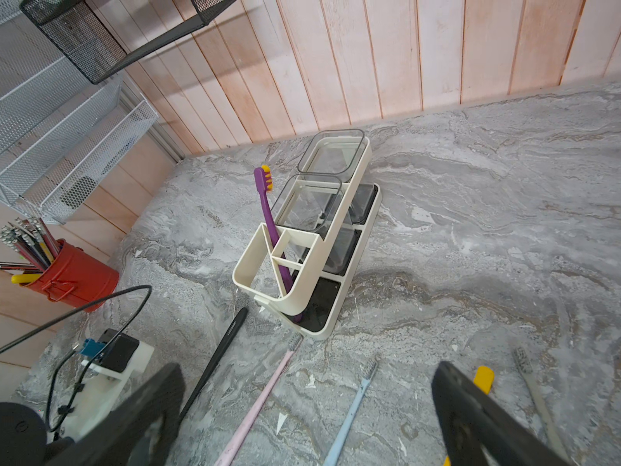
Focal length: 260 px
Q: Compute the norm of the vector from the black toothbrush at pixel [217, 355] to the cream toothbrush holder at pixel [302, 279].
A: 20.7 cm
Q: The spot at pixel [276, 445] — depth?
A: 28.3 cm
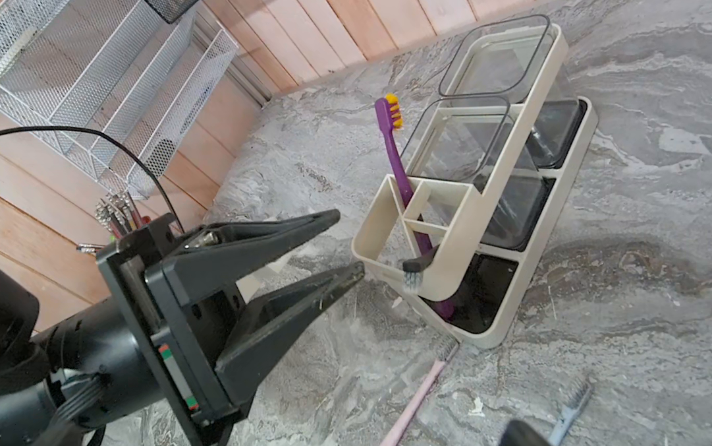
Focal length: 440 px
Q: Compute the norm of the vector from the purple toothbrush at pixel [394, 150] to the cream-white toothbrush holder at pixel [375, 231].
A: 6.5 cm
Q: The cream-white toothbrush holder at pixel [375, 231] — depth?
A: 37.8 cm
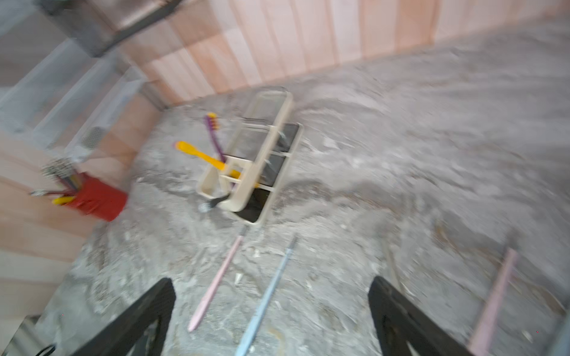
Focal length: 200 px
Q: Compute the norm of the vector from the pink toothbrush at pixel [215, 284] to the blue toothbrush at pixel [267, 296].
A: 11.2 cm
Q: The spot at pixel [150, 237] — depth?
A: 50.4 cm
